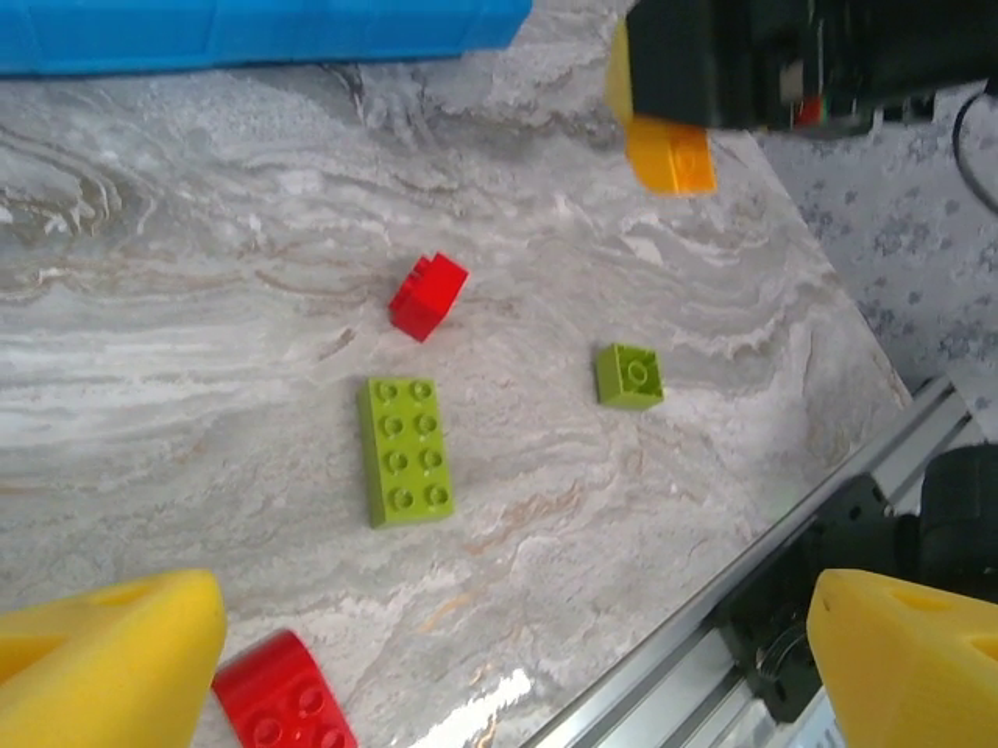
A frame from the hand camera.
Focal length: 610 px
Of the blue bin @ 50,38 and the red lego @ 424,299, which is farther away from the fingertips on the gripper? the blue bin
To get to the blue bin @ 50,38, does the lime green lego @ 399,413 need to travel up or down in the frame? up
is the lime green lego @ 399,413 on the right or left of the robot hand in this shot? left
